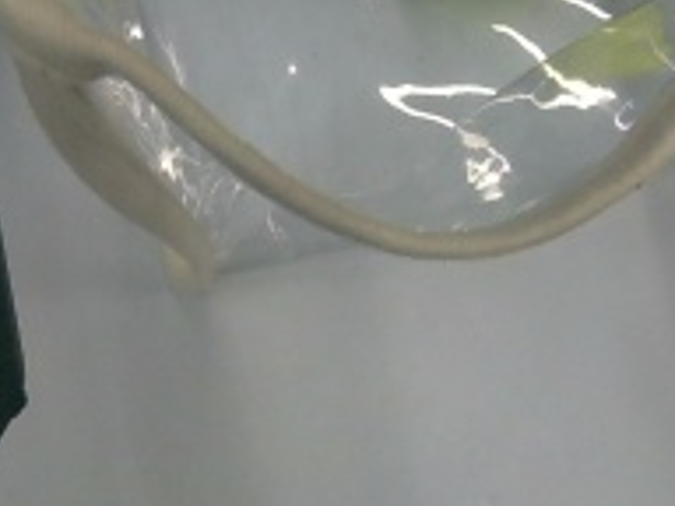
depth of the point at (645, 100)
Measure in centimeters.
30.1
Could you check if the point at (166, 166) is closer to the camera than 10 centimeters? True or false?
false
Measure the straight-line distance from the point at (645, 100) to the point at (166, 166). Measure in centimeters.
19.1
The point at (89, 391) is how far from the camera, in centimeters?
29.7
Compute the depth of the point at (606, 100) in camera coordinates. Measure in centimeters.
30.2
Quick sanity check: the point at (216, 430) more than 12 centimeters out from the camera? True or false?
true
